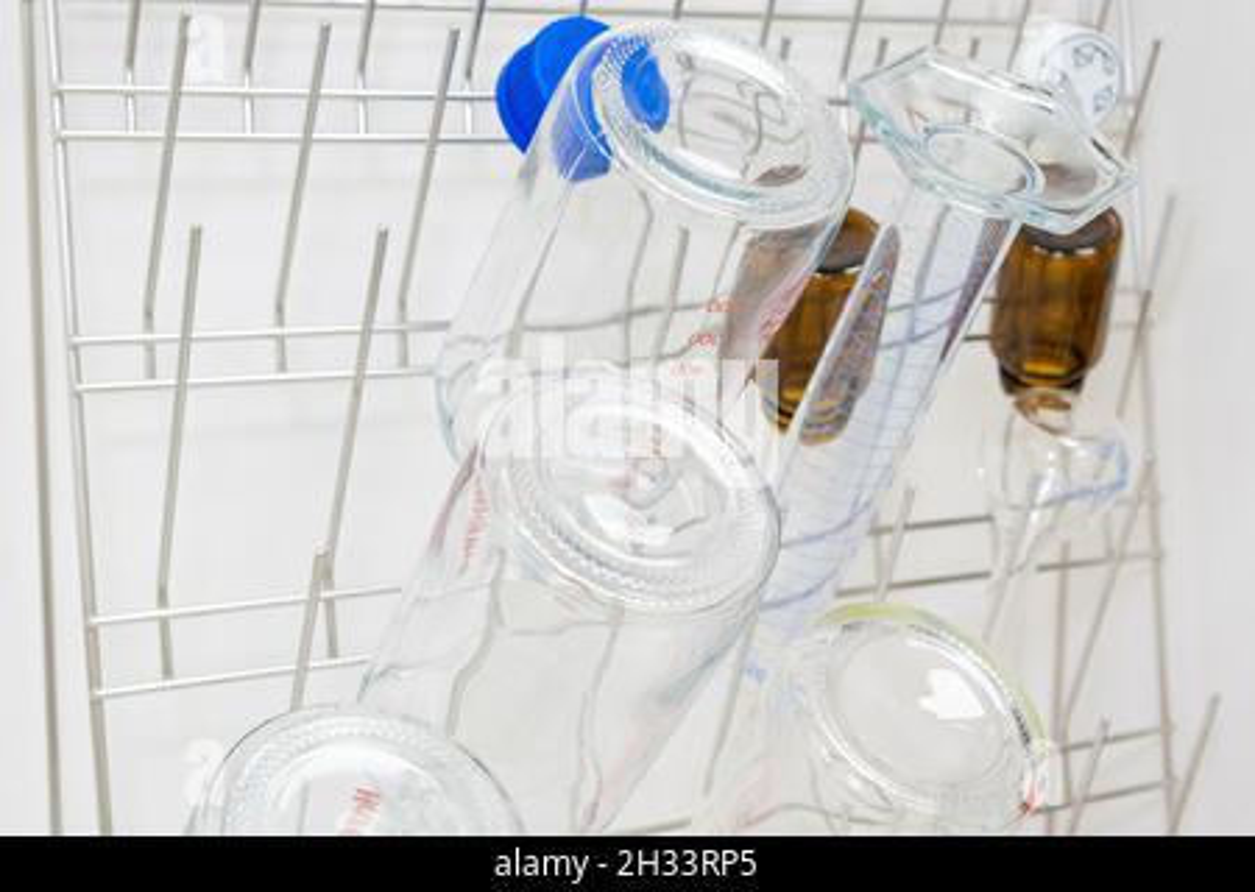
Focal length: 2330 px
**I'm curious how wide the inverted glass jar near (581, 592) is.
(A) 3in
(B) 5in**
A

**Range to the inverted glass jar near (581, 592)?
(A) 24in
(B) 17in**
A

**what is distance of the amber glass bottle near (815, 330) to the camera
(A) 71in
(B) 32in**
B

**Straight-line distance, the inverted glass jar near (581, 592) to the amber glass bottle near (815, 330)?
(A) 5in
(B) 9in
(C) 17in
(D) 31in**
B

